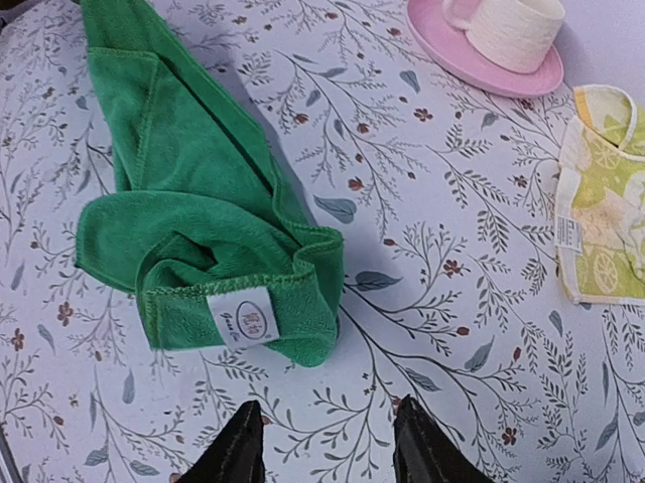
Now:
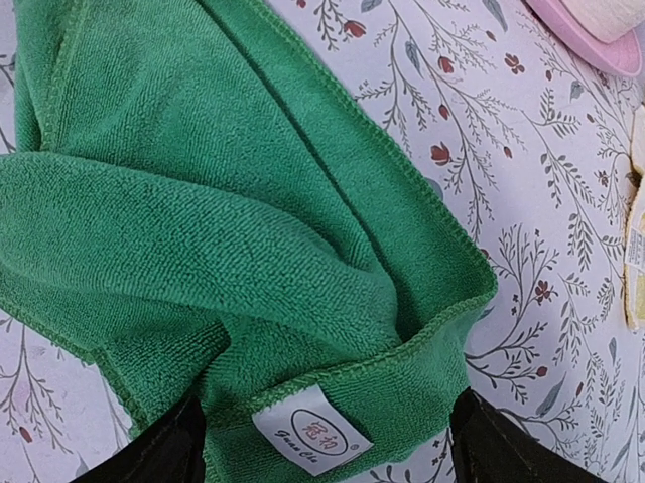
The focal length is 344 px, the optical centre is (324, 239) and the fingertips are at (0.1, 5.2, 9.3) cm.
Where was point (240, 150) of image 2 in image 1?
[230, 190]
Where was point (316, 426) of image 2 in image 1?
[253, 316]
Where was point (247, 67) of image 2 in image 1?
[234, 149]
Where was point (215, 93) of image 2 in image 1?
[218, 164]
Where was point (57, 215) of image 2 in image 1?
[147, 214]
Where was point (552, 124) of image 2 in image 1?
[459, 150]
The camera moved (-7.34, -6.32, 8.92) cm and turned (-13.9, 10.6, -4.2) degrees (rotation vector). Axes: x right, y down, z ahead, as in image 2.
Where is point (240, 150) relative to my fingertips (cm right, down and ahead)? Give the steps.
In image 1: (230, 190)
Lens distortion: small
With the camera's turn undone = (230, 190) rotated by (13.9, -10.6, 4.2) degrees = (155, 82)
Parallax in x = 155 − 240 = -85 px
Pixels from centre = 155 − 324 = -169 px
Depth = (focal length × move right − pixels from centre × move ahead) / parallax = (344 × (-7.34) − (-169) × 8.92) / (-85) = (-2524.96 − (-1507.48)) / (-85) = -1017.48 / (-85) = 12.0 cm
Right of the camera ≈ -3.0 cm
Down from the camera ≈ -3.2 cm
Offset = (right, down, depth) − fingertips = (-3.0, -3.2, 12.0) − (0.1, 5.2, 9.3) = (-3.1, -8.4, 2.7) cm
Would closing now pinch that exact spot? no
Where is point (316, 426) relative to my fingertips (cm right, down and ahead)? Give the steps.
In image 1: (253, 316)
Lens distortion: too large to triangulate
Depth by eye ≈ 9.6 cm
Right of the camera ≈ -0.2 cm
Down from the camera ≈ 5.8 cm
Offset = (right, down, depth) − fingertips = (-0.2, 5.8, 9.6) − (0.1, 5.2, 9.3) = (-0.3, 0.6, 0.3) cm
Would closing now pinch that exact spot? yes
